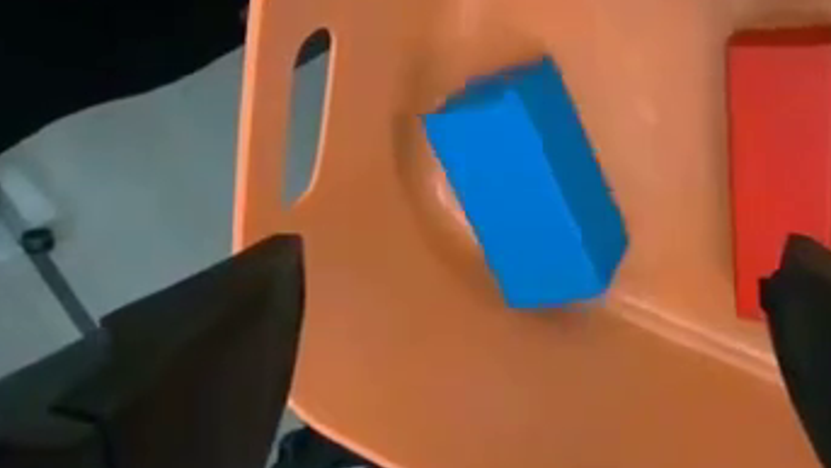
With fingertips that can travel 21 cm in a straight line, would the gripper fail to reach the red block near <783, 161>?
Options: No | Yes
No
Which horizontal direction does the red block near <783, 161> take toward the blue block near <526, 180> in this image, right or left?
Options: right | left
left
